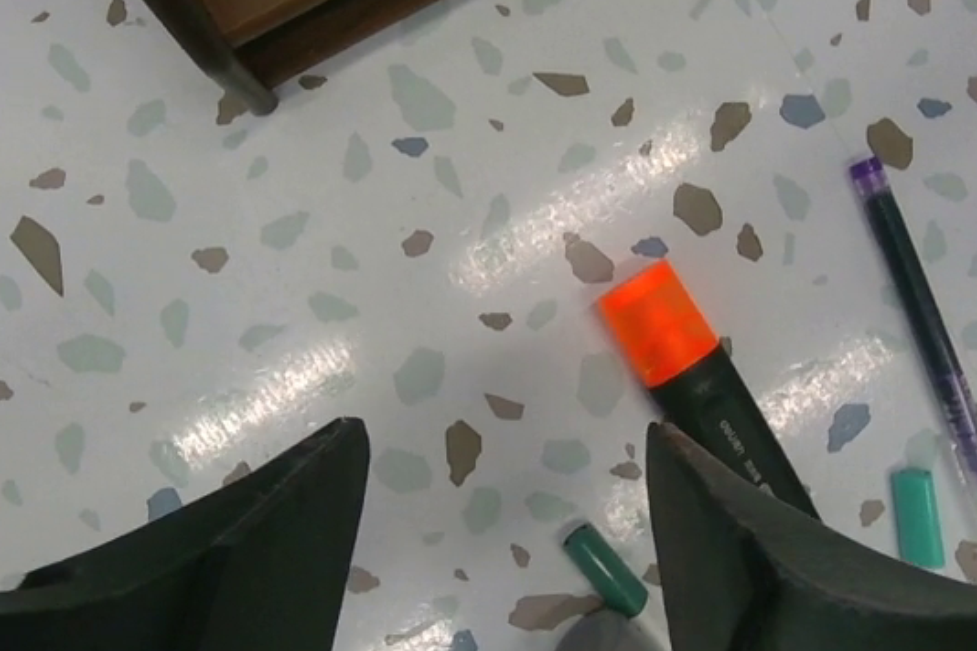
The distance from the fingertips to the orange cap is 8.7 centimetres.
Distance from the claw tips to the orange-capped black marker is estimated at 8.8 centimetres.
